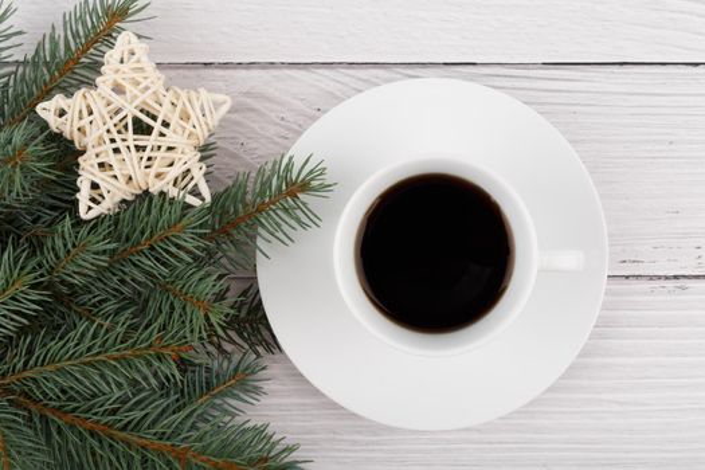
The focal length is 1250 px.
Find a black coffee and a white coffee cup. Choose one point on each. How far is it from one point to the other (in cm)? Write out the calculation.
Black coffee: pixel (434, 253), depth ≈ 57.0 cm
White coffee cup: pixel (516, 277), depth ≈ 54.3 cm
Offset across the image ≈ 3.5 cm
Depth offset = 57.0 − 54.3 = 2.7 cm
Straight-line distance = √(offset across the image² + depth offset²) = √(3.5² + 2.7²) = 4.4 cm
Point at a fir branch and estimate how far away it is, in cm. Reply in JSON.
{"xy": [265, 207], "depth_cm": 50.3}
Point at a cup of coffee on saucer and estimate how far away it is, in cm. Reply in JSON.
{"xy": [438, 255], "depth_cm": 57.0}
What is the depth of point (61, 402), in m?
0.490
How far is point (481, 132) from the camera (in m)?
0.563
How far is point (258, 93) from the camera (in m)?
0.595
